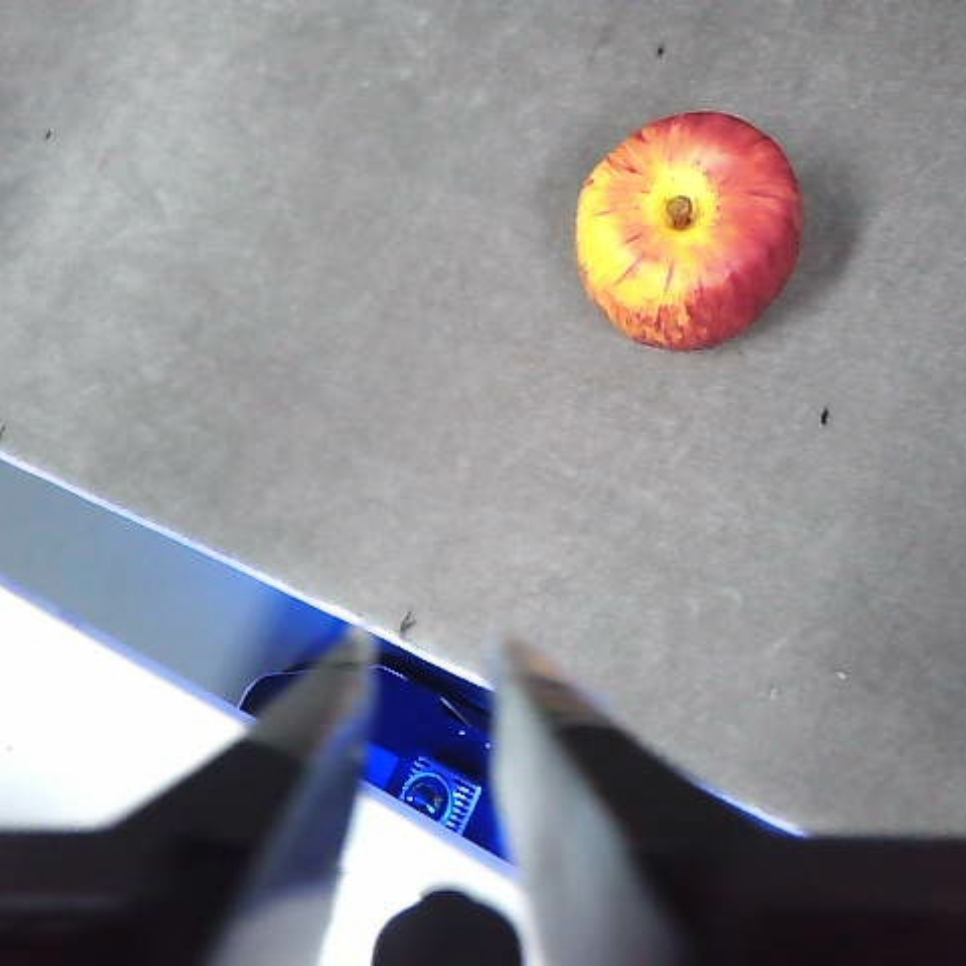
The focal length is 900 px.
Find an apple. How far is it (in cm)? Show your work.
Position in the image: (691, 206)
Opposite edges: (613, 151), (767, 305)
Span in pixels = sqrt((767 - 613)^2 + (305 - 151)^2) = 218 px
Real span: about 6.8 cm
Distance = focal length * real span / span in pixels = 900 * 6.8 / 218 = 28.1 cm
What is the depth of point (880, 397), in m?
0.304
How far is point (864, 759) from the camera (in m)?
0.278
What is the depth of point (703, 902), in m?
0.062
